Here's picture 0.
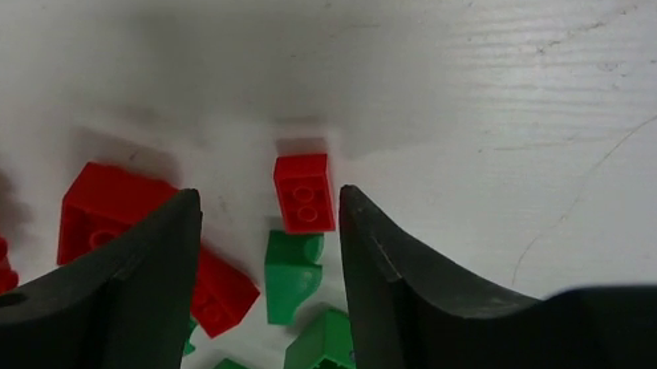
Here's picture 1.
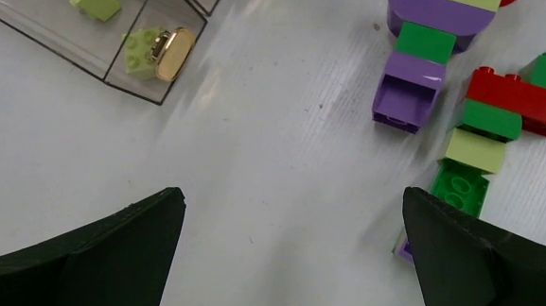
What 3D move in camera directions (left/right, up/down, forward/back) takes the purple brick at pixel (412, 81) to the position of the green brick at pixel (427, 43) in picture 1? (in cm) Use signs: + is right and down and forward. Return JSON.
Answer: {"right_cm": 1.4, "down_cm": -2.5, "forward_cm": 1.6}
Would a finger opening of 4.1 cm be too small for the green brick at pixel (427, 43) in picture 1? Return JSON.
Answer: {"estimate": false}
